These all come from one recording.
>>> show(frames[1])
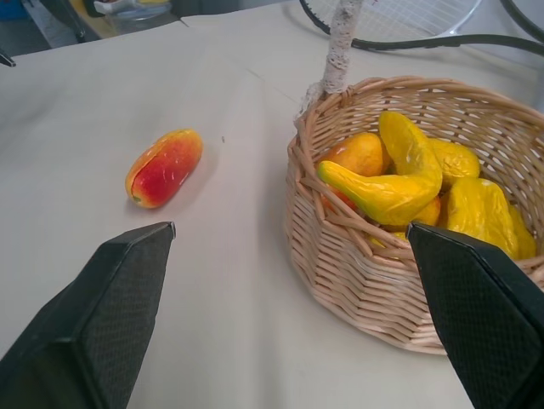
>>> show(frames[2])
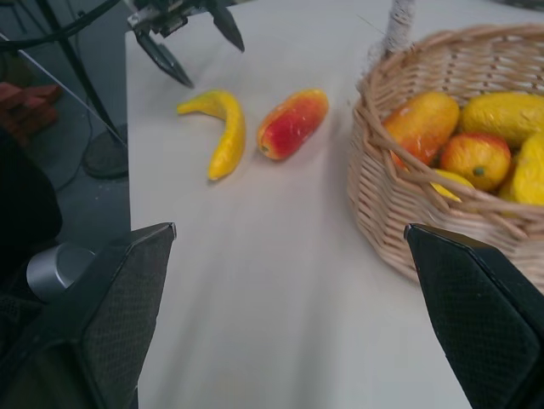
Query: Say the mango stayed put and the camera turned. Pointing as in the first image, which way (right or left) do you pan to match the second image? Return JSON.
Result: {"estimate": "left"}
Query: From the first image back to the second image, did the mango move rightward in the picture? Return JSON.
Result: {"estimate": "yes"}
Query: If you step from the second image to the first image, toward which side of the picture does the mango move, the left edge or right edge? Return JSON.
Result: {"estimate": "left edge"}
